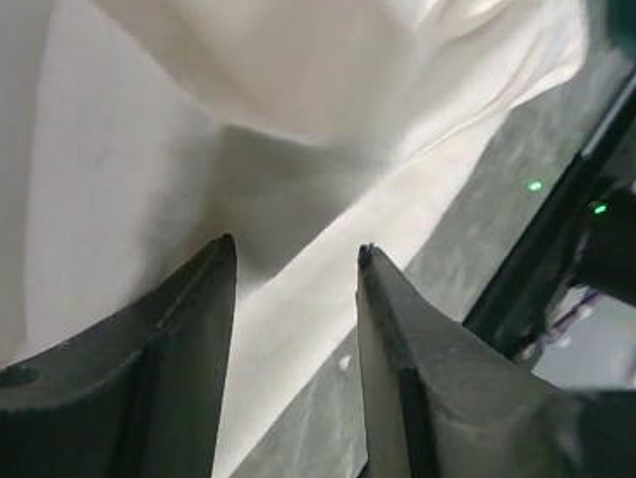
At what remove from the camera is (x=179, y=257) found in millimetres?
140

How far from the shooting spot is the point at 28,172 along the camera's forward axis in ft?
0.430

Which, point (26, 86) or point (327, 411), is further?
point (327, 411)

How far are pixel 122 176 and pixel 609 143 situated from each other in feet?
1.108

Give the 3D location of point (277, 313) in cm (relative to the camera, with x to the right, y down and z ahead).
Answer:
(-1.2, 2.1, 19.7)

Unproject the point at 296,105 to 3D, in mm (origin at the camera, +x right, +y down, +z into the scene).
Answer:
(-5, -30, 152)

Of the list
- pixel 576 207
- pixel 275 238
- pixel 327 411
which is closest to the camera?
pixel 275 238

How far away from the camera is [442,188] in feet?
0.753

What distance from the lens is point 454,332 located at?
9.7 centimetres

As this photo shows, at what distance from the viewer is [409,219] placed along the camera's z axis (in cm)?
22.3

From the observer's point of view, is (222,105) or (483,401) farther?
(222,105)

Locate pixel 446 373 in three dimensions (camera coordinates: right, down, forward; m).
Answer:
(0.015, 0.016, 0.081)

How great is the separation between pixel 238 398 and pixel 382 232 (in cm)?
6.8

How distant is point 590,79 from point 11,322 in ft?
1.000

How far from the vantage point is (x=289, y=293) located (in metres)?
0.198

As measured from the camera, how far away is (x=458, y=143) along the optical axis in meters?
0.223

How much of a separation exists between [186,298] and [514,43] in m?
0.138

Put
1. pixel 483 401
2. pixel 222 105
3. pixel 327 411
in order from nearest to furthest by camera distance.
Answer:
pixel 483 401, pixel 222 105, pixel 327 411

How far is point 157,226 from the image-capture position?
131 mm

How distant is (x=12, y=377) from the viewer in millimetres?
76

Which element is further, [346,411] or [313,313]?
[346,411]

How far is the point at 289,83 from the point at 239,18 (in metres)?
0.018

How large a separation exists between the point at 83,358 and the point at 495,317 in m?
0.296
